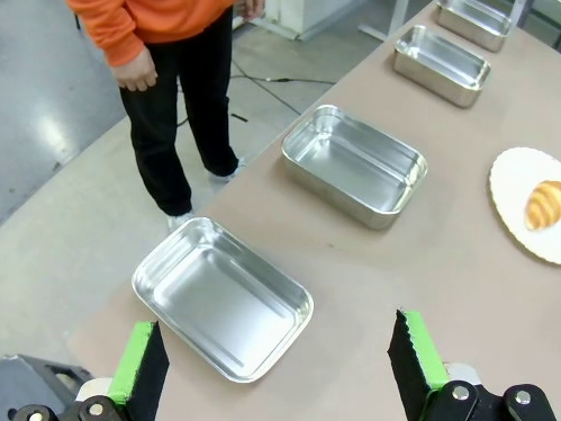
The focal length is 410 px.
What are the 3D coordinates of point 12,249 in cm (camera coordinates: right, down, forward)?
(-114.9, 16.4, 148.7)

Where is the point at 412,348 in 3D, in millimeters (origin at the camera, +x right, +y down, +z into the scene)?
(41, 41, 115)

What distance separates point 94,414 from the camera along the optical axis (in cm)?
8.3

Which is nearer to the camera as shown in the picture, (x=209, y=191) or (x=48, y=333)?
(x=48, y=333)

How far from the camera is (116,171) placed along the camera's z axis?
1720mm

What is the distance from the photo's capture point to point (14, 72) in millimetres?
2106

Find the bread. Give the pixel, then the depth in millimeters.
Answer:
[549, 204], 539 millimeters

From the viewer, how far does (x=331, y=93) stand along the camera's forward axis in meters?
0.69

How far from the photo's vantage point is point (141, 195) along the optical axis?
1.66 metres

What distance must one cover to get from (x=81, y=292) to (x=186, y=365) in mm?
1185

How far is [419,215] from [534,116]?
402 mm

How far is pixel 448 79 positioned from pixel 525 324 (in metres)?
0.42

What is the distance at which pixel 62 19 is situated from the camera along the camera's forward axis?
7.957ft

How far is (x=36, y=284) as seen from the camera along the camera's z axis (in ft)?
4.64

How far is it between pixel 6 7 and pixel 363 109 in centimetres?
353.6

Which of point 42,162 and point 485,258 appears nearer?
point 485,258

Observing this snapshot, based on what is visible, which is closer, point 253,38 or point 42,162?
point 42,162

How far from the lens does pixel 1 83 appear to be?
80.73 inches
